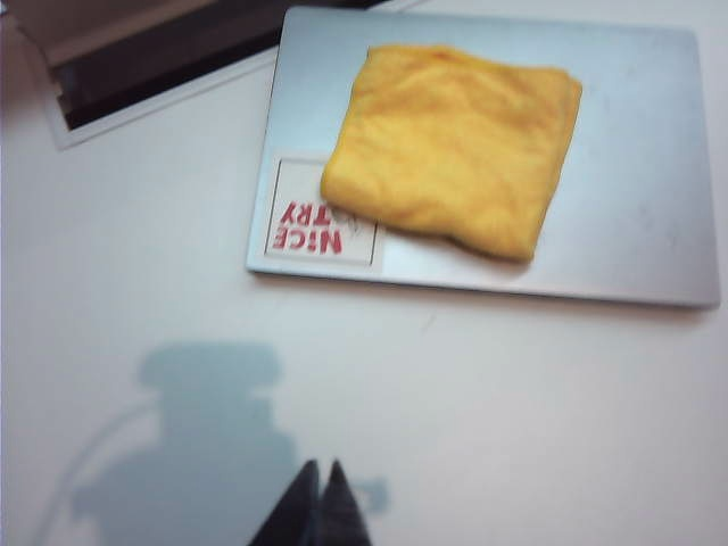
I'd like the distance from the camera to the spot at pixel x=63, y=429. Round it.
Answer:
The camera is 14 in from the spot at pixel x=63, y=429.
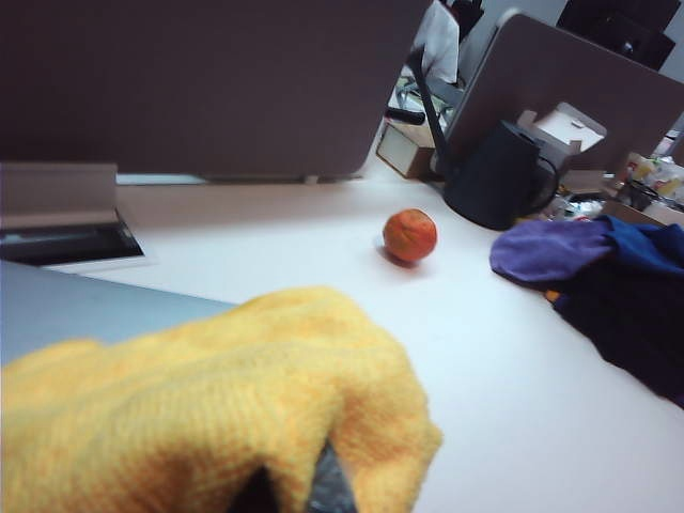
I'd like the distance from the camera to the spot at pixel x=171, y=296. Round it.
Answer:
The camera is 18 in from the spot at pixel x=171, y=296.
